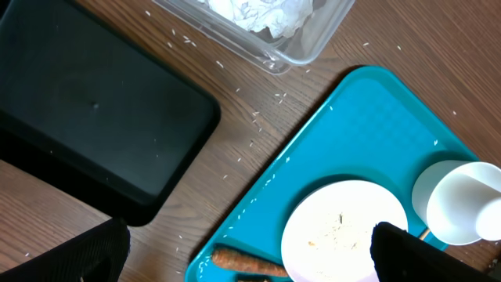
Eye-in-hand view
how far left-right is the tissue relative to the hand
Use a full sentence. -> I need to move sideways to line up with the tissue, and the move is 3.2cm right.
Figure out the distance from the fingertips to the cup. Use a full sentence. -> Right now, the cup is 34.7cm from the gripper tips.
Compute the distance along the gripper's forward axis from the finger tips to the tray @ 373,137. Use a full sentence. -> Along the gripper's pointing direction, the tray @ 373,137 lies ahead of the fingertips by 24.8cm.
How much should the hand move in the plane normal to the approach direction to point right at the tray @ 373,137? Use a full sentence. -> In the end effector's frame, pointing the fingers straight at the tray @ 373,137 calls for a shift of 16.9cm right and 7.7cm down.
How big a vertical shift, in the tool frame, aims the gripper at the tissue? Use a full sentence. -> For the arm to point straight at the tissue, its up/down shift in the gripper's own frame is 7.4cm up.
